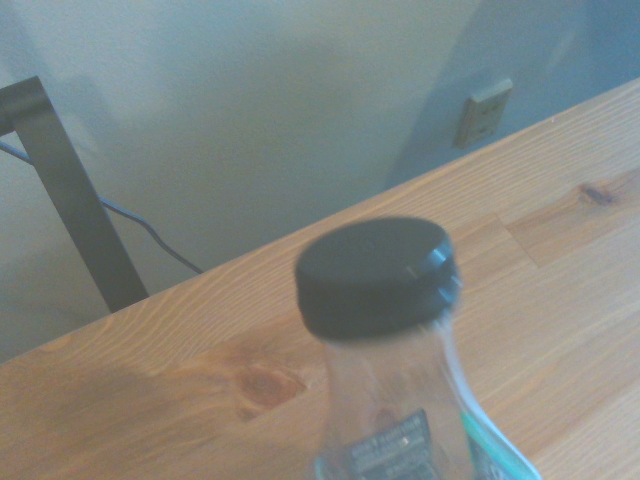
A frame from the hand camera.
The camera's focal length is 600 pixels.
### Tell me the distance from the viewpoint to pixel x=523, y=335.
0.328 m

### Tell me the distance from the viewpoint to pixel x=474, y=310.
0.335 m

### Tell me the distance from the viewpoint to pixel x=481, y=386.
0.313 m

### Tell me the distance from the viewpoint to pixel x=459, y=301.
0.337 m

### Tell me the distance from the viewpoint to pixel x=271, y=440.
0.295 m

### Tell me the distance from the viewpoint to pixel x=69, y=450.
0.290 m

